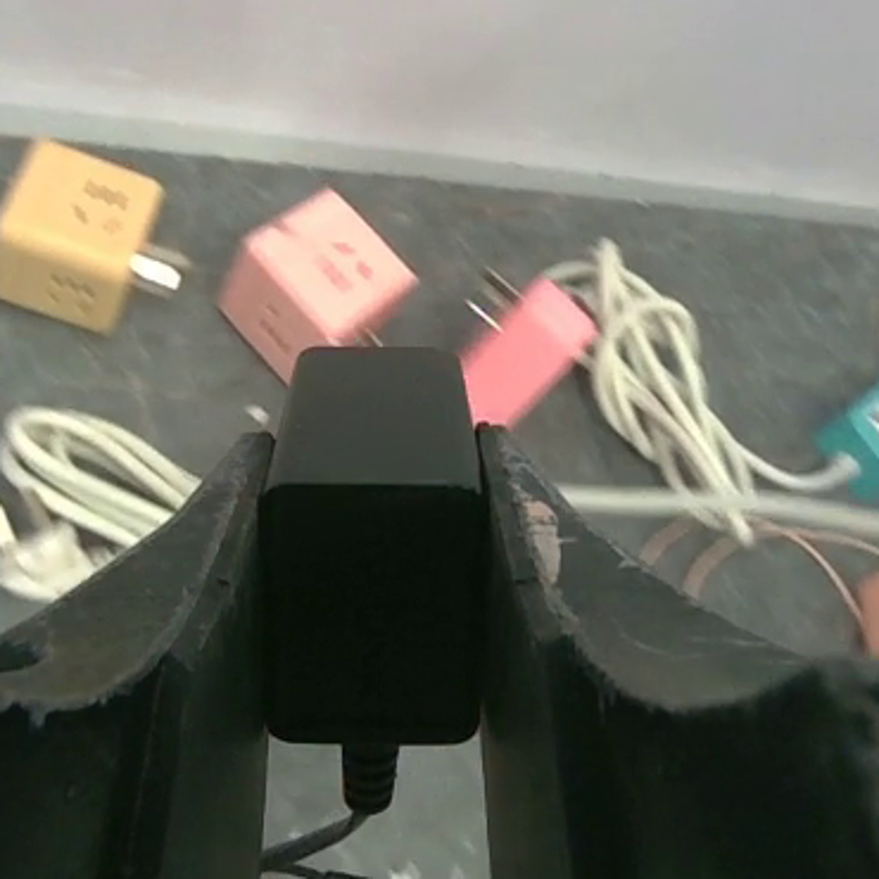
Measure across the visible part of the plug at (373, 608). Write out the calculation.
Actual size ≈ 6.1 cm
Edge pixels: (369, 813), (379, 348)
Size in pixels = √((379 − 369)² + (813 − 348)²) = 465 px
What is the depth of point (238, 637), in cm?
8.5
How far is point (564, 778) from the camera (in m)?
0.064
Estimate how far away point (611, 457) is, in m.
0.542
